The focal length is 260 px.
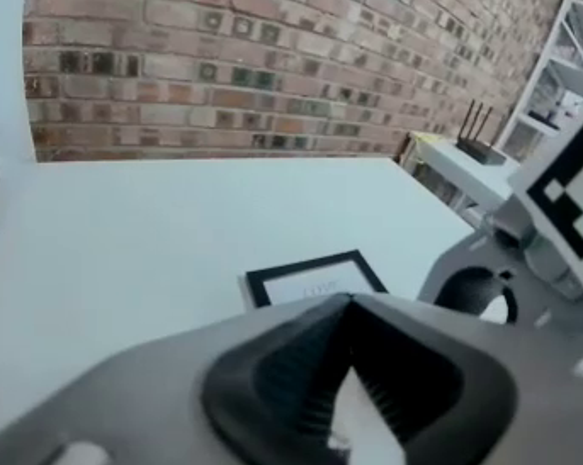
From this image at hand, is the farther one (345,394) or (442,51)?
(442,51)

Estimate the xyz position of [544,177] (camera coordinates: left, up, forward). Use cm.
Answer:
(-13.3, 2.2, 9.4)

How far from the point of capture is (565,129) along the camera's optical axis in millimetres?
81

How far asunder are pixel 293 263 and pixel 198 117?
0.50 meters

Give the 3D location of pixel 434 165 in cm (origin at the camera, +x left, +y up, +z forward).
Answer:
(-55.4, 24.5, 87.0)

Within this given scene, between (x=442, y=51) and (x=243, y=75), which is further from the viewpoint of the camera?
(x=442, y=51)

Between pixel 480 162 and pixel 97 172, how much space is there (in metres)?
1.20

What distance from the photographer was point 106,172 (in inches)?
13.91

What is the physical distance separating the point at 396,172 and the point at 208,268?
48.6 centimetres

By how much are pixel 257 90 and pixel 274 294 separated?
1.787ft

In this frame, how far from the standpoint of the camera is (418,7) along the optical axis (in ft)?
1.74

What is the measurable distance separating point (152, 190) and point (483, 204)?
936mm

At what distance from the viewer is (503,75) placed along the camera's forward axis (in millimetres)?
868

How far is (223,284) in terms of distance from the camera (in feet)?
0.95

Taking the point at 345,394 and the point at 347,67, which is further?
the point at 347,67

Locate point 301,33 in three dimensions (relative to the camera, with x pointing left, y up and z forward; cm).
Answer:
(-1.0, 50.0, 52.0)

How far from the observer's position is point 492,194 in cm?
69.5

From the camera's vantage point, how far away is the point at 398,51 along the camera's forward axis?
637 millimetres

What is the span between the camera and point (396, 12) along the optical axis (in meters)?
0.53

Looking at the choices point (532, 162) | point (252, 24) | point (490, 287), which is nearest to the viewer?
point (532, 162)

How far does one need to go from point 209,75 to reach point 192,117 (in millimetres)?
119

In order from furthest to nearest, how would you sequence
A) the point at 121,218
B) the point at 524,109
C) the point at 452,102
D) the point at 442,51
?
the point at 524,109 > the point at 452,102 > the point at 442,51 > the point at 121,218

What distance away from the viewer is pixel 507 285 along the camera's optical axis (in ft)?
0.43
